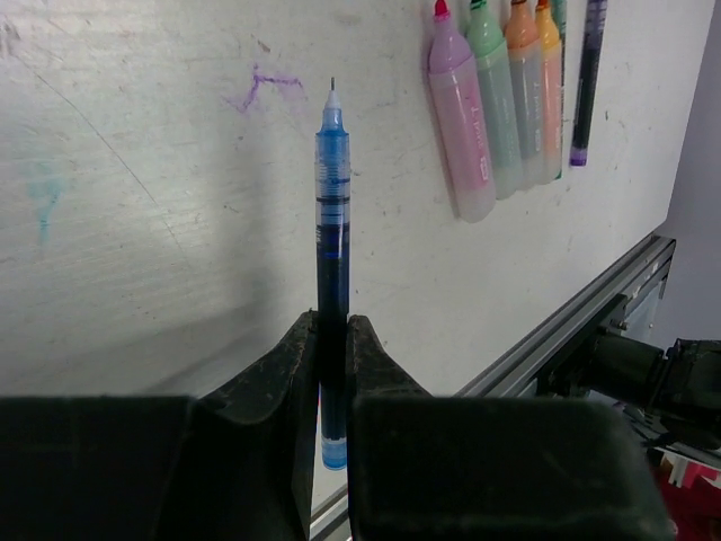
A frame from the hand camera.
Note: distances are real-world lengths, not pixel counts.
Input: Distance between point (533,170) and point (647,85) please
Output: about 23.6 cm
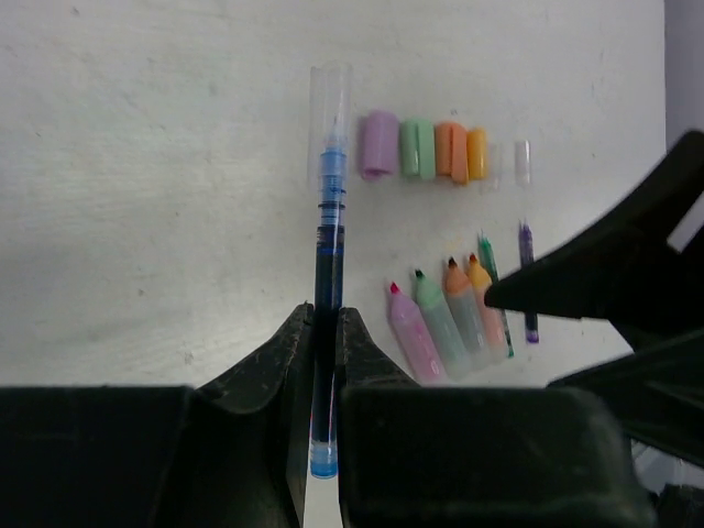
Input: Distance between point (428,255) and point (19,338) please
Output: about 26.4 cm
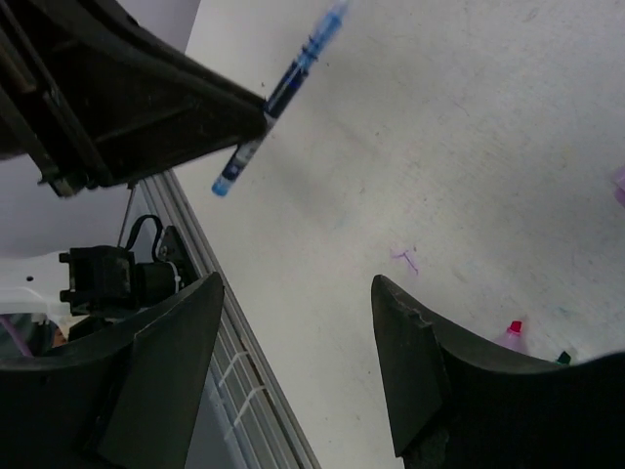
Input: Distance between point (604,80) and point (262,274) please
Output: about 31.6 cm
